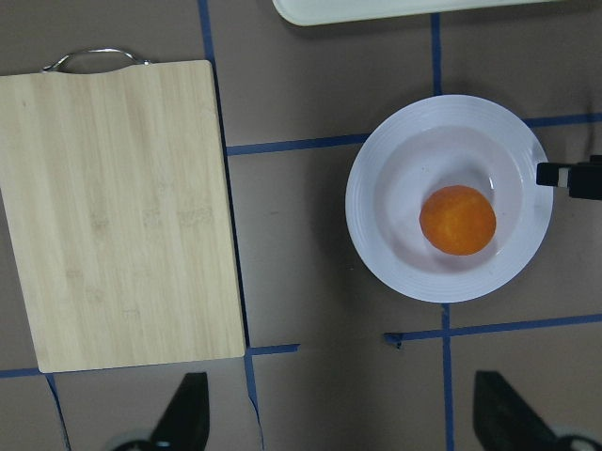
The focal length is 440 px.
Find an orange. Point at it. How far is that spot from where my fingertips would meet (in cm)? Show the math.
Where the fingertips would meet: pixel (337, 383), depth: about 16.0 cm
Orange: pixel (456, 215), depth: about 43.0 cm
Forward = object depth - fingertip depth = 43.0 - 16.0 = 27.0 cm
Right of the fingertips: about 13.8 cm
Down from the fingertips: about -6.9 cm
Total distance = sqrt(forward^2 + right^2 + down^2) = sqrt(27.0^2 + 13.8^2 + (-6.9)^2) = 31.1 cm
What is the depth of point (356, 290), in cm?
51.4
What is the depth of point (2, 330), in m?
0.509
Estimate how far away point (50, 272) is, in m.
0.489
